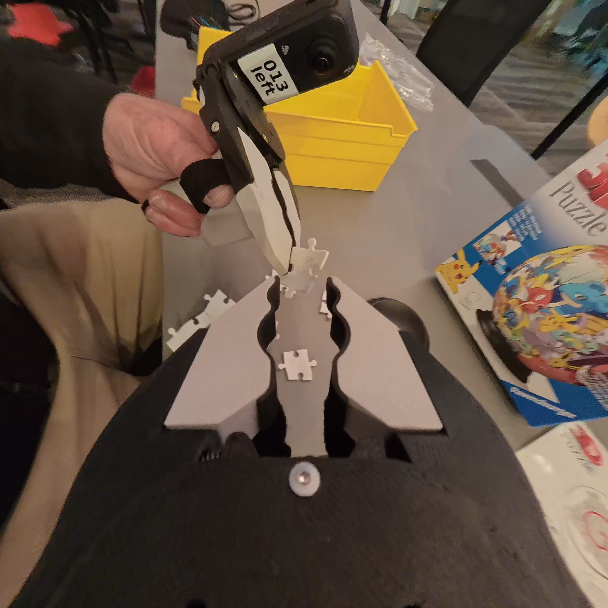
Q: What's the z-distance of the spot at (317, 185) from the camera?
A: 15.5 inches.
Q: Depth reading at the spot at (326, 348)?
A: 10.6 inches.
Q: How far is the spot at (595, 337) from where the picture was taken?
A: 8.2 inches.
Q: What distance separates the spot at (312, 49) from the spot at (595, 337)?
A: 12.0 inches.
